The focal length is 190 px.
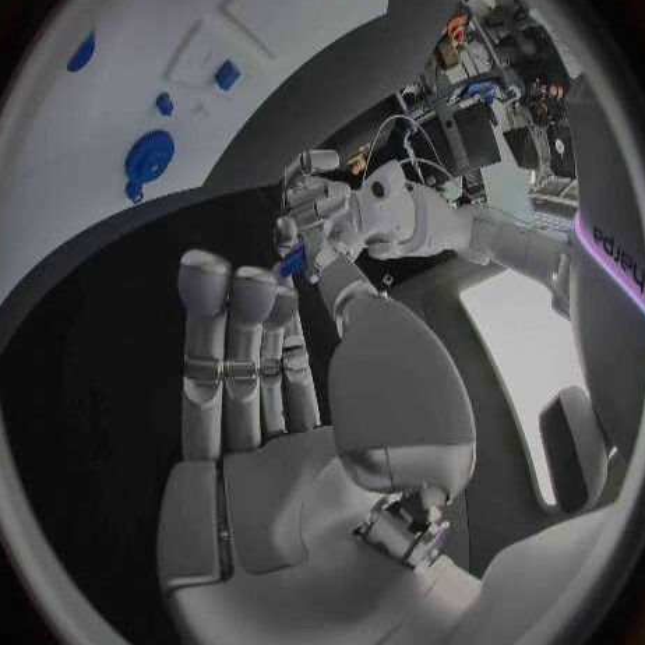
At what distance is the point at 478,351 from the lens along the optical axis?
65.36 inches

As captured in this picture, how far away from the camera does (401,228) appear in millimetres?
272

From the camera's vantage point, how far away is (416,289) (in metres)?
2.830

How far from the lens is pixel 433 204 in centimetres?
26.4

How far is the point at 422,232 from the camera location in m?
0.275

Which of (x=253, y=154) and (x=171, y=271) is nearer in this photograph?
(x=253, y=154)

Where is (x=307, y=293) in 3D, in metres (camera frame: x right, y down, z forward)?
(-0.113, -0.178, 1.451)

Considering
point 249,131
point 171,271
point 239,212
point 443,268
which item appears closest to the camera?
point 249,131

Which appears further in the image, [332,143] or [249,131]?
[332,143]

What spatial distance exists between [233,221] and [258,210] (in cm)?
29.7

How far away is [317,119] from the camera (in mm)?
369

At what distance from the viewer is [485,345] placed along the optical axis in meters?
1.576

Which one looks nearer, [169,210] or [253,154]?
[169,210]

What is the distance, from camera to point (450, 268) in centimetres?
261.8

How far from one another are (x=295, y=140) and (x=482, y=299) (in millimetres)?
2567

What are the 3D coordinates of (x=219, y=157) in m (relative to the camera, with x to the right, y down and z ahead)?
(-0.178, -0.233, 0.252)

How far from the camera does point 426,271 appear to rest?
9.711 feet

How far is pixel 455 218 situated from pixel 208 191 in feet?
1.642

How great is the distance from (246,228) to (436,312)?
95.36 inches

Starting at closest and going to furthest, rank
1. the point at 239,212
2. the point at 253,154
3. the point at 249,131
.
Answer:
the point at 249,131 < the point at 253,154 < the point at 239,212

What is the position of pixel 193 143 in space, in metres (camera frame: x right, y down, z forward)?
(-0.170, -0.191, 0.170)

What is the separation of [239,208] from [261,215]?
0.687 ft

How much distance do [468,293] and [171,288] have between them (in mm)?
2952
